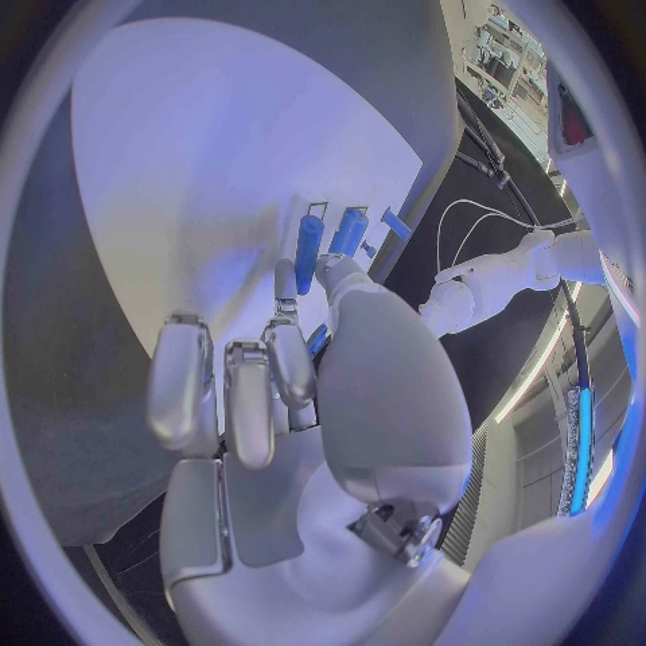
[request] Estimate how far from the lens the surface at (404,137) is. [centimetres] Round it.
[reply] 15
[request] How far does the camera sit from the surface at (246,190) in centimetres? Round it.
[reply] 8
[request] From where the camera stands, is the surface at (205,150) or the surface at (176,295) closer?
[reply] surface at (205,150)
[request] Estimate the distance between the camera and the surface at (395,201). [centimetres] Round it.
[reply] 25
[request] How far do you reckon the surface at (234,194) is from the surface at (395,201) in centimetres? Round it.
[reply] 26
[request] The surface at (263,288) and the surface at (234,194): which one is nearer to the camera?
[reply] surface at (234,194)
[request] How far is it from the surface at (205,150) over to the surface at (176,295) in centimetres? Round it.
[reply] 6
